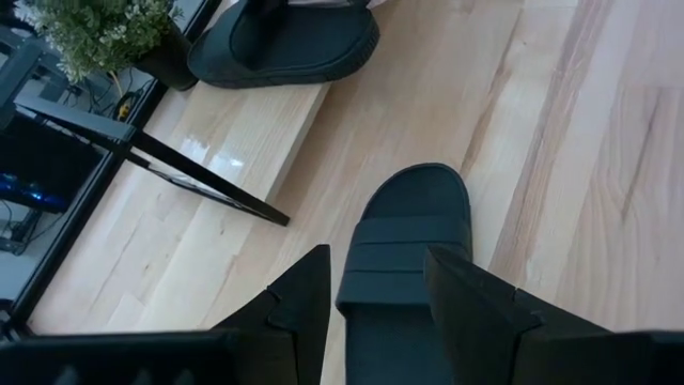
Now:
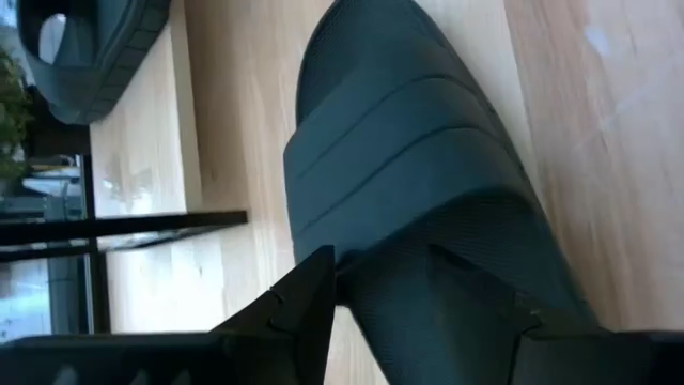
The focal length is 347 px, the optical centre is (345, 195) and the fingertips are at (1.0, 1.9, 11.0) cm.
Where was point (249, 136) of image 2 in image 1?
[321, 176]
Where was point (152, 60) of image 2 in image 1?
[295, 89]
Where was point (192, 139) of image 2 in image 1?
[292, 158]
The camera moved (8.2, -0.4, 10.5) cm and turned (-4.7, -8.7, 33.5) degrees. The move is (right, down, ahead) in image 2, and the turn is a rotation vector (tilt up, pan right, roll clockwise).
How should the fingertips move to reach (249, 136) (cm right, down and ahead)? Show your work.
In image 1: (321, 176)
Lens distortion: small
Corrected for the turn = (321, 176) rotated by (4.7, 8.7, -33.5) degrees = (356, 150)
Disparity in x = 356 - 249 = 107 px
Pixels from centre = 356 - 345 = 11 px
Depth = (focal length × move right - pixels from centre × move ahead) / disparity = (347 × 8.2 - 11 × 10.5) / 107 = (2845.4 - 115.5) / 107 = 2729.9 / 107 = 25.5 cm
Right of the camera = (x - centre x) × depth / focal length = (249 - 345) × 25.5 / 347 = -7.1 cm
Down from the camera = (y - centre y) × depth / focal length = (136 - 195) × 25.5 / 347 = -4.3 cm
Offset = (right, down, depth) - fingertips = (-7.1, -4.3, 25.5) - (1.0, 1.9, 11.0) = (-8.1, -6.2, 14.5) cm
Between the fingers? no
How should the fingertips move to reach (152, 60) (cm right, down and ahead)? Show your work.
In image 1: (295, 89)
Lens distortion: small
Corrected for the turn = (295, 89) rotated by (4.7, 8.7, -33.5) degrees = (286, 92)
Disparity in x = 286 - 152 = 134 px
Pixels from centre = 286 - 345 = -59 px
Depth = (focal length × move right - pixels from centre × move ahead) / disparity = (347 × 8.2 - (-59) × 10.5) / 134 = (2845.4 - (-619.5)) / 134 = 3464.9 / 134 = 25.9 cm
Right of the camera ≈ -14.6 cm
Down from the camera ≈ -10.2 cm
Offset = (right, down, depth) - fingertips = (-14.6, -10.2, 25.9) - (1.0, 1.9, 11.0) = (-15.6, -12.1, 14.9) cm
Between the fingers? no
